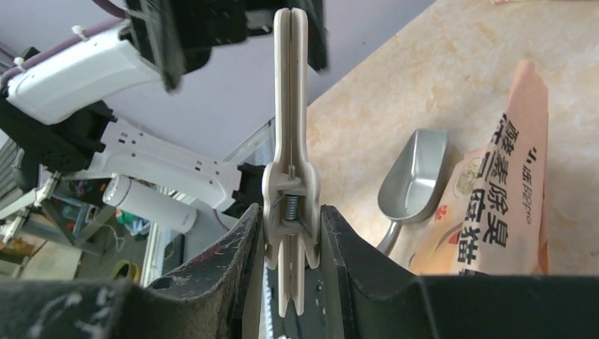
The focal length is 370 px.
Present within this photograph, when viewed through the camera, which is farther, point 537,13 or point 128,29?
point 537,13

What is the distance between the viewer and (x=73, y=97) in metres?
0.386

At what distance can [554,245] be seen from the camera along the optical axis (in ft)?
1.192

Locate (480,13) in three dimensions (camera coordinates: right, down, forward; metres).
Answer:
(0.288, -0.248, 0.563)

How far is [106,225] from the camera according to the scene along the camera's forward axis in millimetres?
3403

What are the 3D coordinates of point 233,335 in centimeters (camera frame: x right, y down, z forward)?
(-1.3, 3.3, 7.3)

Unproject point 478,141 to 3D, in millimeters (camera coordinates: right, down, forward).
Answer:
(236, -37, 474)

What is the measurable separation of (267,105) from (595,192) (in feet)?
2.123

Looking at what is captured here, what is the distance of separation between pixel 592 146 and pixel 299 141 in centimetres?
39.0

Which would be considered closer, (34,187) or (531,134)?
(531,134)

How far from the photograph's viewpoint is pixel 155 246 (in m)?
0.999

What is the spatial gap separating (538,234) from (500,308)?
0.329m

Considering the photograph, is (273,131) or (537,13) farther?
(273,131)

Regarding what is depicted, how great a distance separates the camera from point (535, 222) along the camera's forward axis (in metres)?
0.299

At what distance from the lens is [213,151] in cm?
94.4

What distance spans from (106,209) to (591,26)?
3663mm

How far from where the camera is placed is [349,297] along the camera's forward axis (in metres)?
0.070

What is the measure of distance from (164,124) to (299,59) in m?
0.798

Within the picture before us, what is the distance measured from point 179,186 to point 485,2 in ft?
1.816

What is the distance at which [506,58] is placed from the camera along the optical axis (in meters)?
0.496

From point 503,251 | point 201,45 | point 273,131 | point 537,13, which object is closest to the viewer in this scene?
point 201,45

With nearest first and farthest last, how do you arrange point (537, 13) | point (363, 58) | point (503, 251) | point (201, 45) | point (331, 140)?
point (201, 45), point (503, 251), point (537, 13), point (331, 140), point (363, 58)

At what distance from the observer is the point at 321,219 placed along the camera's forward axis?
136 millimetres
